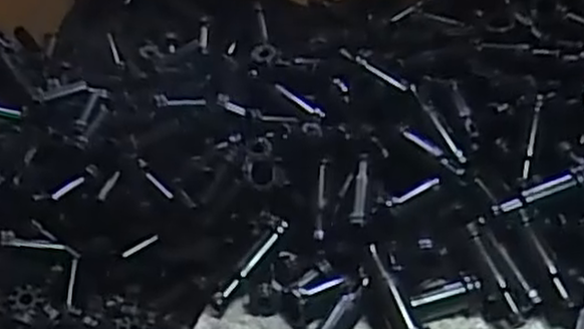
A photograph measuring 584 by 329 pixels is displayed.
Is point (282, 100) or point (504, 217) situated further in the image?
point (282, 100)

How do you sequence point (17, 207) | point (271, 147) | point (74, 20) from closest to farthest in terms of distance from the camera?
point (17, 207) → point (271, 147) → point (74, 20)

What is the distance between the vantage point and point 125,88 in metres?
0.554

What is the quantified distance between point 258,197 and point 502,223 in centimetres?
15.7

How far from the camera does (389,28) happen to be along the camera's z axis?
64.7 centimetres

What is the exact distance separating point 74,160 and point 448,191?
239mm

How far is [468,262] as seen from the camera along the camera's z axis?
18.45 inches

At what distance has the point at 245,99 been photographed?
1.833ft

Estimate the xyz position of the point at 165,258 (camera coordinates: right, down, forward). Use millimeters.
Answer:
(-80, 59, 485)

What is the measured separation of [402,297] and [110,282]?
0.181 meters

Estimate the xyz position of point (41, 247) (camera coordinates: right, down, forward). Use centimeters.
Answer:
(-15.7, 5.2, 48.1)

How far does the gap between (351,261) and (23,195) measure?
209 mm

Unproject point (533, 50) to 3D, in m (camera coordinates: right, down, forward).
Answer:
(0.178, -0.084, 0.569)

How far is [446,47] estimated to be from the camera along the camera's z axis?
1.911ft

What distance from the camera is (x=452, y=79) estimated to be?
555 mm

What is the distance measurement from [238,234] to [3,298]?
14.7cm

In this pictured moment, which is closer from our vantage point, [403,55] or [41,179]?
[41,179]

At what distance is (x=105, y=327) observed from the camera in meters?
0.454

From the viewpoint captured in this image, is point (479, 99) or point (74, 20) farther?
point (74, 20)

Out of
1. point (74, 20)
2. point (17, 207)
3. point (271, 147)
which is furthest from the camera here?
point (74, 20)

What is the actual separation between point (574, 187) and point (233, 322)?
9.13 inches

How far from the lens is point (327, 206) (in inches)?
19.67

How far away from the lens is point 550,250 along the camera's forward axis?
0.476m
